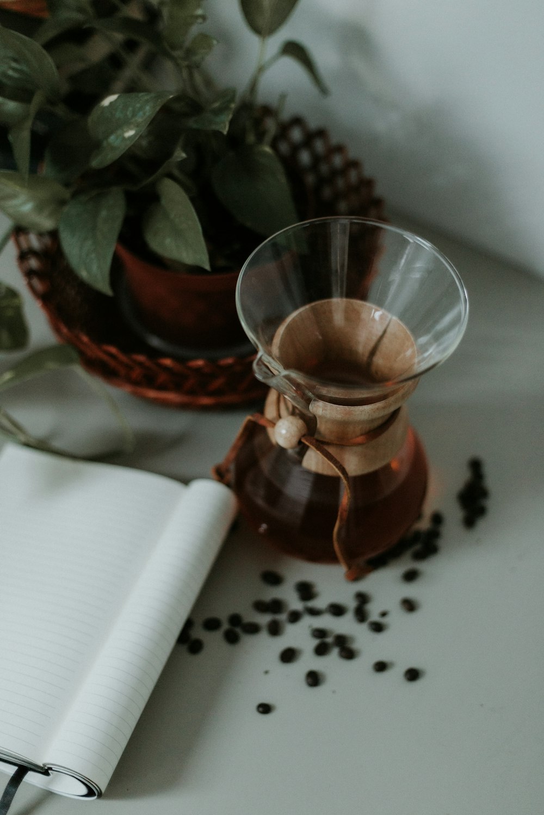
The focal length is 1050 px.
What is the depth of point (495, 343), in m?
0.768
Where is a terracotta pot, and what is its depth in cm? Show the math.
Location: (181, 307)
Endpoints: (121, 278), (246, 342)
Size in the image = √((246 - 121)² + (342 - 278)²) = 140 px
Physical size ≈ 9.4 cm
Distance = focal length · physical size / size in the image = 1050 · 9.4 / 140 = 70.5 cm
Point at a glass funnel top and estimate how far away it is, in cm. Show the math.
Location: (349, 308)
Endpoints: (238, 308), (467, 306)
Size in the image = √((467 - 238)² + (308 - 306)²) = 229 px
Physical size ≈ 13.2 cm
Distance = focal length · physical size / size in the image = 1050 · 13.2 / 229 = 60.5 cm
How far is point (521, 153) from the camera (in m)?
0.731
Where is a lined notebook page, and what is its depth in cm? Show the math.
Location: (144, 633)
Endpoints: (76, 770), (220, 484)
Size in the image = √((220 - 76)² + (770 - 484)²) = 320 px
Physical size ≈ 18.6 cm
Distance = focal length · physical size / size in the image = 1050 · 18.6 / 320 = 61.0 cm
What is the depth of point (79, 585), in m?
0.633
